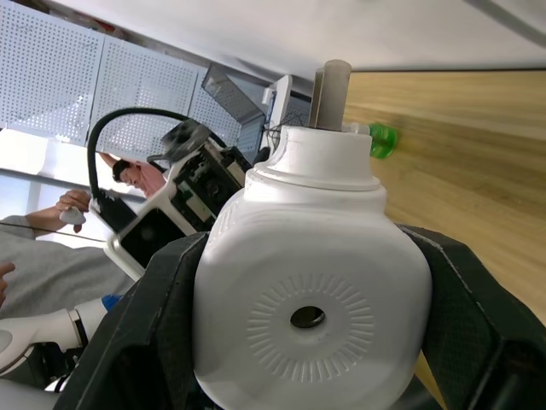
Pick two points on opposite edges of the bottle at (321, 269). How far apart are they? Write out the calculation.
Real span ≈ 5.3 cm
Endpoints: (198, 267), (428, 271)
Apparent span = √((428 - 198)² + (271 - 267)²) = 230 px
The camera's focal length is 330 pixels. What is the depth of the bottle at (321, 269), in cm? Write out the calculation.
Depth = focal length × real span / apparent span = 330 × 5.3 / 230 = 7.6 cm
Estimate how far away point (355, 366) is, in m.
0.081
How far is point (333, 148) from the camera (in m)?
0.075
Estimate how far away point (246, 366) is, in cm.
7.9
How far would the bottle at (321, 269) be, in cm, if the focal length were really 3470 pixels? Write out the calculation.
Depth = focal length × real span / apparent span = 3470 × 5.3 / 230 = 80.0 cm
